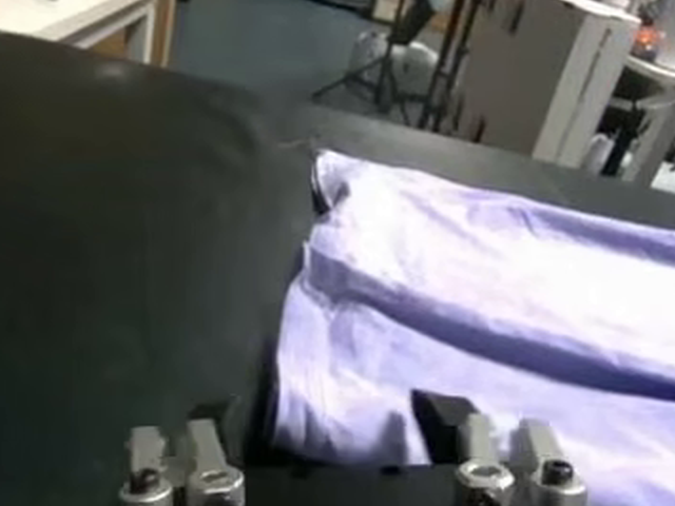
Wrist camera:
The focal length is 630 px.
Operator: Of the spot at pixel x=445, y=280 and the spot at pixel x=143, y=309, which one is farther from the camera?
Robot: spot at pixel x=445, y=280
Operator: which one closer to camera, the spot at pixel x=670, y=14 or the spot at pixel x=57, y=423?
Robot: spot at pixel x=57, y=423
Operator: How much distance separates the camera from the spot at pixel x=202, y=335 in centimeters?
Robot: 27.4
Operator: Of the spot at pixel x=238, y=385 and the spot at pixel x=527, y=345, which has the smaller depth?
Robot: spot at pixel x=238, y=385
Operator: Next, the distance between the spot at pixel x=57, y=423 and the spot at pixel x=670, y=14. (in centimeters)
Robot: 151.1
